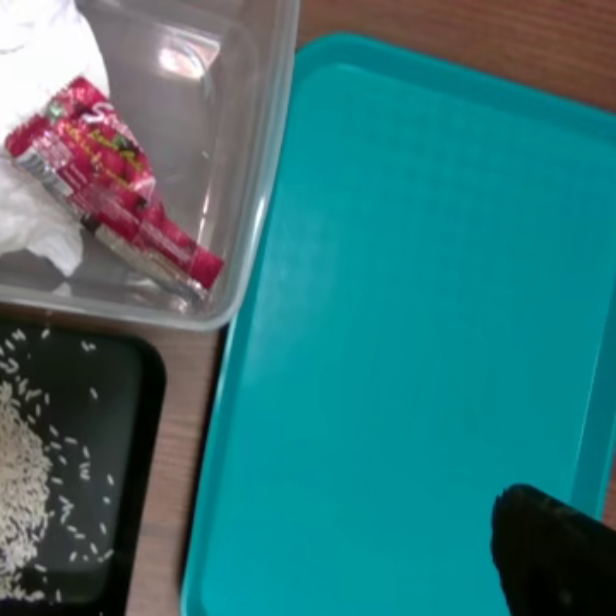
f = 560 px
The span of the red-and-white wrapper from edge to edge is 45 millimeters.
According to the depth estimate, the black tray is 343 millimeters from the camera.
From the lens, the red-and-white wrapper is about 293 millimeters away.
